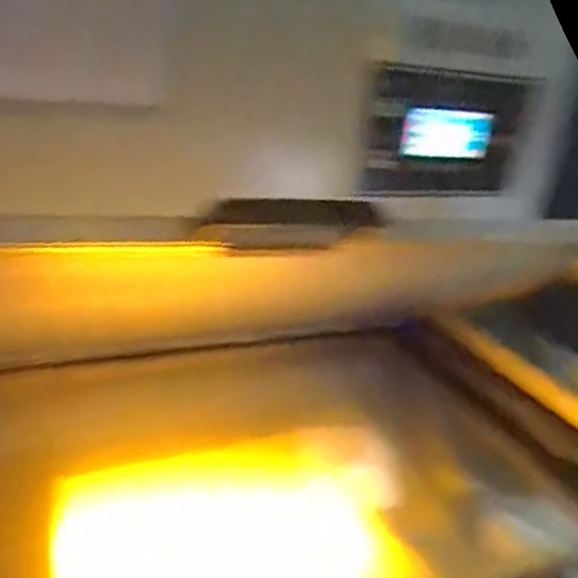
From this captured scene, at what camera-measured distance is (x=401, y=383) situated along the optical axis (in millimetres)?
1518

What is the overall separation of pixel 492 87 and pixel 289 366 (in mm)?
782

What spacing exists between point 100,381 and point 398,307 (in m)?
0.74

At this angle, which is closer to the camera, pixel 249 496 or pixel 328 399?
pixel 249 496

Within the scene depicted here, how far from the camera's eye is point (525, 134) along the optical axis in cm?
132.0

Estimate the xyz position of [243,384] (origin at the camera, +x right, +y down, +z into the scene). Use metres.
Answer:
(-0.115, 0.238, 1.467)

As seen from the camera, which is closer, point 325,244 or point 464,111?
point 325,244

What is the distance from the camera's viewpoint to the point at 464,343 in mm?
1486

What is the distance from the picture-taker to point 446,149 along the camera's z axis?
4.019 feet

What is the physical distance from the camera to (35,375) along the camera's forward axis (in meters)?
1.28

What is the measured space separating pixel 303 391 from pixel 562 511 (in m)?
0.65

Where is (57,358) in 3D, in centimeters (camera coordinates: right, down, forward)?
(-51.3, 15.5, 130.1)

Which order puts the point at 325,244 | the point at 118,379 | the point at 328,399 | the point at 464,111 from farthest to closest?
1. the point at 328,399
2. the point at 118,379
3. the point at 464,111
4. the point at 325,244

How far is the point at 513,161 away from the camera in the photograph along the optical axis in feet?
4.44

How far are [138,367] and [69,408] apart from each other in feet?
0.57

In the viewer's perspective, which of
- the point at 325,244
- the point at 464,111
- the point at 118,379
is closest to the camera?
the point at 325,244

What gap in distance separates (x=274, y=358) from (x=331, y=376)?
0.16 m

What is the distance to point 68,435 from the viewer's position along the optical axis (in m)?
1.33

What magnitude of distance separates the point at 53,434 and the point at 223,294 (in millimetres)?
496

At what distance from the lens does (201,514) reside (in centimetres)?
128.7

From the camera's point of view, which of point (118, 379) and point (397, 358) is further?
point (397, 358)

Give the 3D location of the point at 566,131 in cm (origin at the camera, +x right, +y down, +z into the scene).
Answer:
(70.5, -39.9, 149.0)

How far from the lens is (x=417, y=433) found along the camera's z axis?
4.985 ft
